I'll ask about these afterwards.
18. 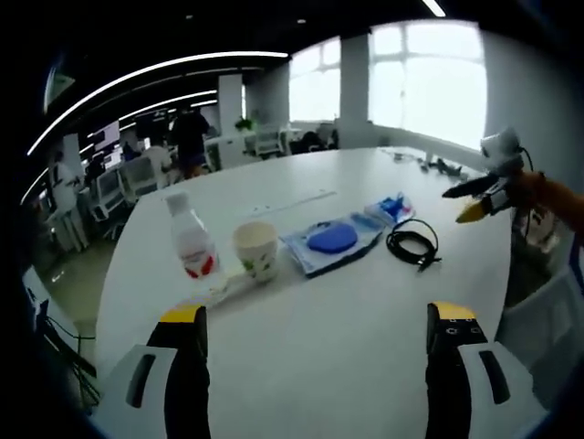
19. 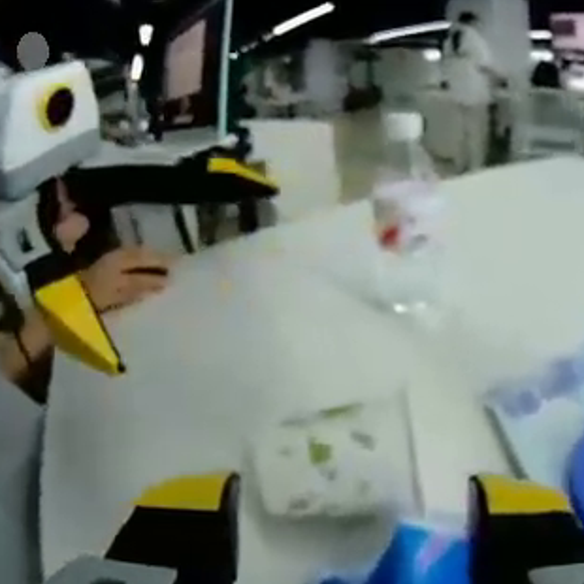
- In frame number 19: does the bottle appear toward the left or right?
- right
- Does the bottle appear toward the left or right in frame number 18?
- left
